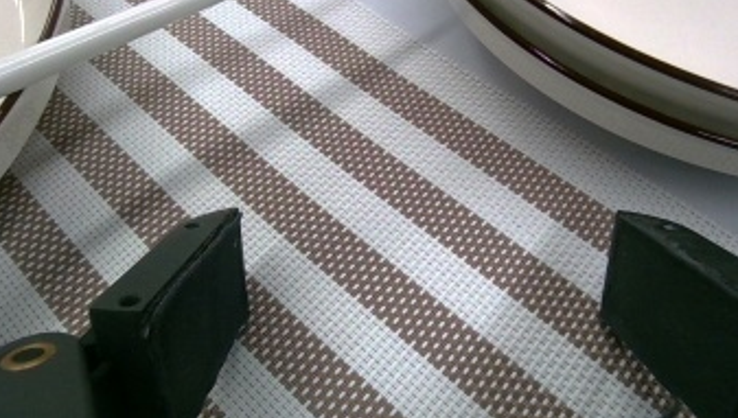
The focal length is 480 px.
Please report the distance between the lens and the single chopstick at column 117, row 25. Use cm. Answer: Around 9.2 centimetres
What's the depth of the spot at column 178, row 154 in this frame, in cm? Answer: Around 12.2 centimetres
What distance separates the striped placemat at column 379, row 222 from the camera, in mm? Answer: Around 111 millimetres
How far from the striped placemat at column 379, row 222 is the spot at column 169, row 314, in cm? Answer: Around 5.8 centimetres
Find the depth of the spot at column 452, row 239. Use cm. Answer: Around 10.9 centimetres
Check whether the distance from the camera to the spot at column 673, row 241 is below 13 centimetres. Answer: Yes
